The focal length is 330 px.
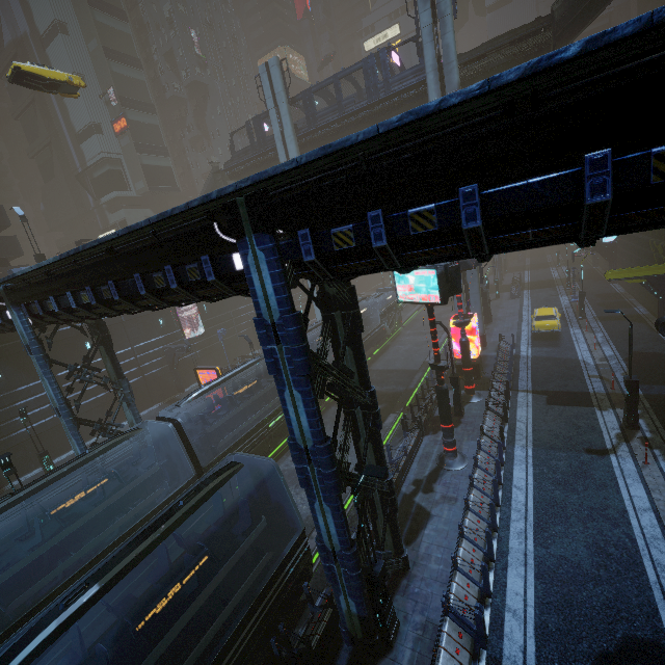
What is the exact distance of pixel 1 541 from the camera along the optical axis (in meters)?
11.5

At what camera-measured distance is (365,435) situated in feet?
32.8

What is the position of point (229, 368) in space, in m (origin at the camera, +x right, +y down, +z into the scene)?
(-10.90, 3.78, 35.06)

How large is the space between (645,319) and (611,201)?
31670mm

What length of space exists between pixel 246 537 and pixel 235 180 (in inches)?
1553

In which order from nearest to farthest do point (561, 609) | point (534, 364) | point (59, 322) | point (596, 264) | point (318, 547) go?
point (318, 547) → point (561, 609) → point (59, 322) → point (534, 364) → point (596, 264)

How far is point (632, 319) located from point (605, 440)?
18264 mm

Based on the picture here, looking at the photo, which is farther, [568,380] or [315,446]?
[568,380]

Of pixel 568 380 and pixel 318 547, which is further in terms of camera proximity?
pixel 568 380

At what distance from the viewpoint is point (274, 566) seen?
9930 millimetres

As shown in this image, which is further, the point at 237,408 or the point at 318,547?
the point at 237,408

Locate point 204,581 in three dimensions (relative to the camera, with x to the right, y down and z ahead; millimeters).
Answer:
(-3353, 6502, 8688)

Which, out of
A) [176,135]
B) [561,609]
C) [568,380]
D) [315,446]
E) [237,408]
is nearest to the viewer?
[315,446]

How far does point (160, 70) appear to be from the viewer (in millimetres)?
58812

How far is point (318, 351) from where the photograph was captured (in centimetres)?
898

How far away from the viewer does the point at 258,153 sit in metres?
33.7

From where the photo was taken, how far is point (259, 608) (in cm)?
928

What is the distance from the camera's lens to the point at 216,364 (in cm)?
3803

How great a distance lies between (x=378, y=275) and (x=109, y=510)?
233 ft

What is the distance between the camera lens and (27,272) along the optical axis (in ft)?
36.2

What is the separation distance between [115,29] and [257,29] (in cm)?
4501

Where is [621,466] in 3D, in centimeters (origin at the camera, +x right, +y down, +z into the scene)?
(1165, 537, 1338)

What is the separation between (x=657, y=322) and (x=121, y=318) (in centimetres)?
3617
